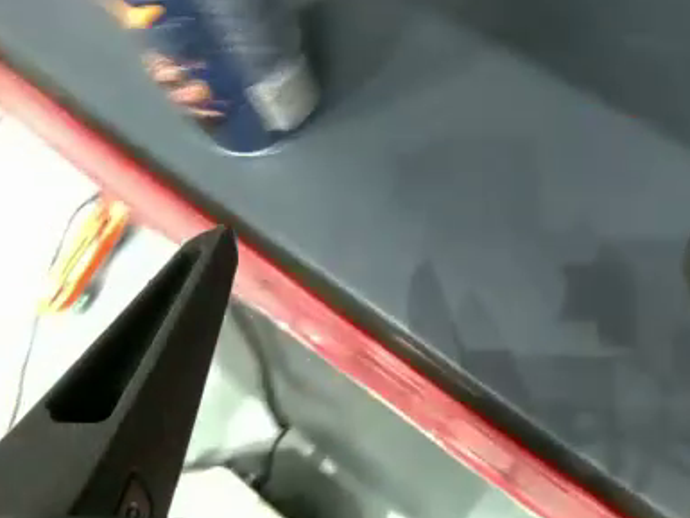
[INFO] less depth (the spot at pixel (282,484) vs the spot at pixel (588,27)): The spot at pixel (588,27).
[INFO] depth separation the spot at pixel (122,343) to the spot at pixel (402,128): 195 mm.
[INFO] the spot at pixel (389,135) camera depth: 292 mm.
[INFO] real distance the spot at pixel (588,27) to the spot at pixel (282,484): 874 mm.
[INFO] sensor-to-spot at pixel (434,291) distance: 265 mm.
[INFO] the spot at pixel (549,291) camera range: 257 mm.
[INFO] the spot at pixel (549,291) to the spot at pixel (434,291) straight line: 53 mm.
